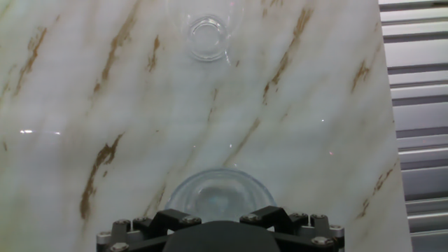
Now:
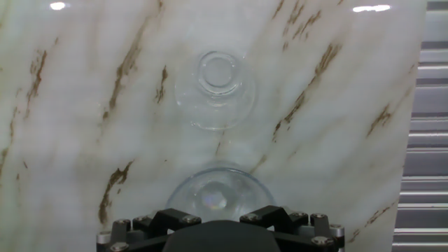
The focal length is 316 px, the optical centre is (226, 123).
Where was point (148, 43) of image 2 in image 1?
[142, 15]
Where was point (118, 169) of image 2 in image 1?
[106, 145]
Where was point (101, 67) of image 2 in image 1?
[97, 40]
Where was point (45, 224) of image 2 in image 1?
[15, 224]
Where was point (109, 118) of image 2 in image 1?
[100, 90]
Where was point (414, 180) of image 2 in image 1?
[407, 137]
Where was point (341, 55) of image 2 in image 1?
[314, 18]
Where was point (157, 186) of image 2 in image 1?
[147, 164]
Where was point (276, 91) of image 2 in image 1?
[261, 53]
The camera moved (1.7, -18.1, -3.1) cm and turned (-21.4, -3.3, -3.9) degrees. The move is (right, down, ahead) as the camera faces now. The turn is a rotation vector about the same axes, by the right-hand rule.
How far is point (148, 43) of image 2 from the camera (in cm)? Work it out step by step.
Same point in image 1: (142, 15)
Lens distortion: small
With the camera's turn undone = (142, 15) rotated by (21.4, 3.3, 3.9) degrees = (157, -148)
Disparity in y = -148 − 43 = -191 px
Pixels from centre = -148 − 123 = -271 px
Depth = (focal length × move down − pixels from centre × move ahead) ÷ disparity = (316 × (-18.1) − (-271) × (-3.1)) ÷ (-191) = (-5719.6 − 840.1) ÷ (-191) = -6559.7 ÷ (-191) = 34.3 cm
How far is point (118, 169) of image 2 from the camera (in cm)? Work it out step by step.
Same point in image 1: (106, 145)
Lens distortion: small
With the camera's turn undone = (106, 145) rotated by (21.4, 3.3, 3.9) degrees = (124, 17)
Disparity in y = 17 − 169 = -152 px
Pixels from centre = 17 − 123 = -106 px
Depth = (focal length × move down − pixels from centre × move ahead) ÷ disparity = (316 × (-18.1) − (-106) × (-3.1)) ÷ (-152) = (-5719.6 − 328.6) ÷ (-152) = -6048.2 ÷ (-152) = 39.8 cm
